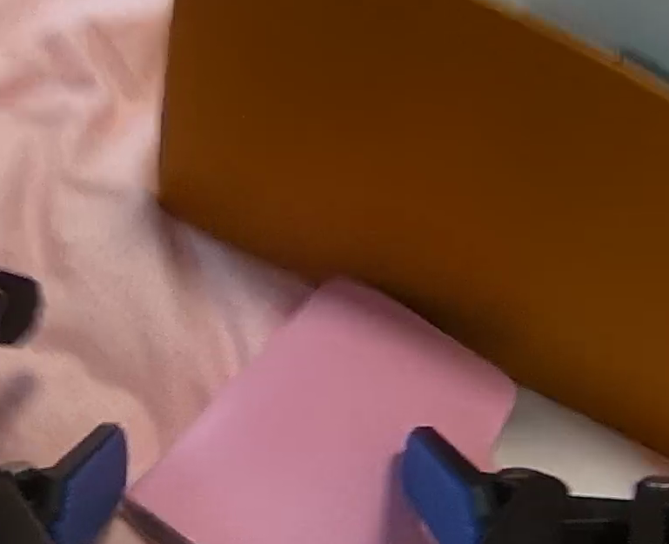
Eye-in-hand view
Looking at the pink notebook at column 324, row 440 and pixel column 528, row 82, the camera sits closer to pixel column 528, row 82.
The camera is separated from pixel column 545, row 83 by 13.7cm.
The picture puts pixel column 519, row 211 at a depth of 16.5cm.
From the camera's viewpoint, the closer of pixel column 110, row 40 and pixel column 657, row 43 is pixel column 110, row 40.
